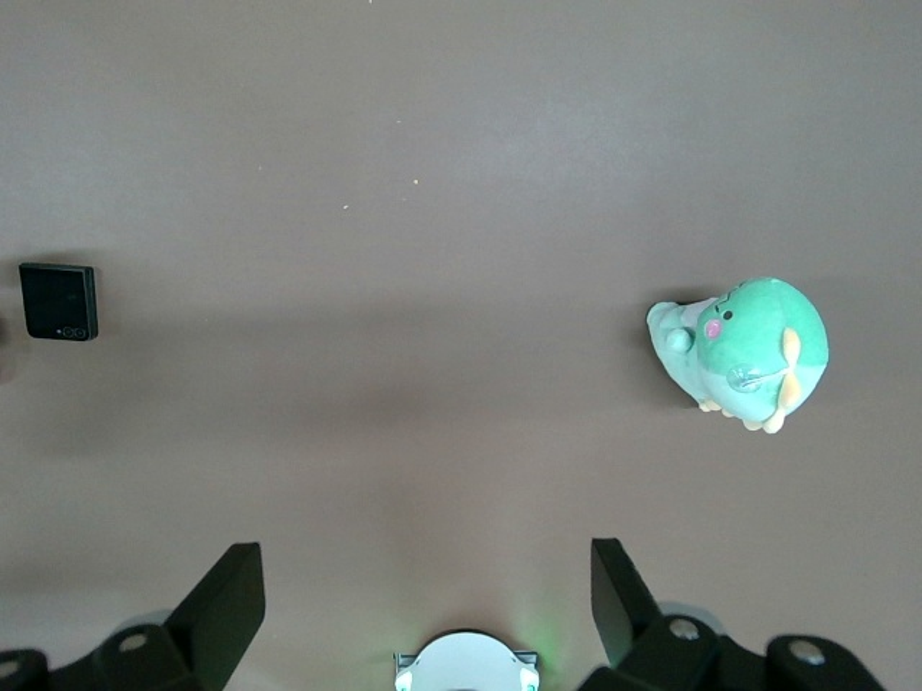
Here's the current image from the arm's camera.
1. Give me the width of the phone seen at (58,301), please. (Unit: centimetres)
7.6 centimetres
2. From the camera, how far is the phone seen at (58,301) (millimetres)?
610 millimetres
